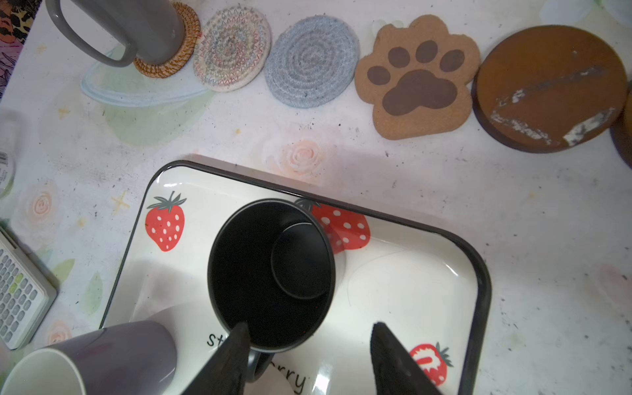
I need the distance between the fingertips and the tray @ [415, 280].
14.2 cm
Need to align with the tan rattan coaster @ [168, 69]: what's my horizontal and vertical correction?
left: 18.5 cm, up: 11.0 cm
So how far away from us is the black mug @ [275, 270] in this picture?
22.3 cm
does the gripper need to shift left to line up with the black mug @ [275, 270]
yes
